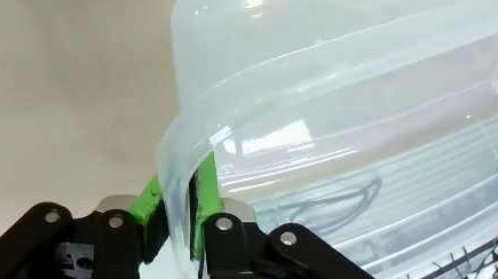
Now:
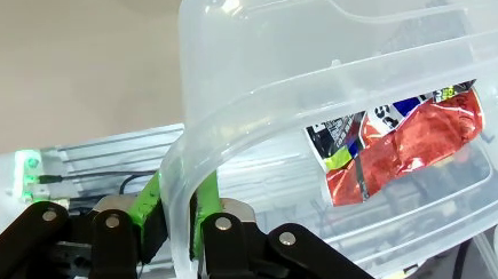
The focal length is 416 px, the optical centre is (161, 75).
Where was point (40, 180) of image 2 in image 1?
hidden
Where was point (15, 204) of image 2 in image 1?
hidden
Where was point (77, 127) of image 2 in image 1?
[365, 152]
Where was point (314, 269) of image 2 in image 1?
on the gripper
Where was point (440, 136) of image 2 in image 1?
out of view
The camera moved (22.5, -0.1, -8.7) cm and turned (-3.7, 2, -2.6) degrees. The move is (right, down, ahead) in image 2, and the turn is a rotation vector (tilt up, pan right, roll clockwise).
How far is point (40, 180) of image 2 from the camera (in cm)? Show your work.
Match in image 1: hidden, so can't triangulate
Depth by eye ~ 59.6 cm
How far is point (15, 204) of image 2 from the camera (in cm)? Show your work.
Match in image 1: hidden, so can't triangulate
Depth by eye ~ 52.7 cm
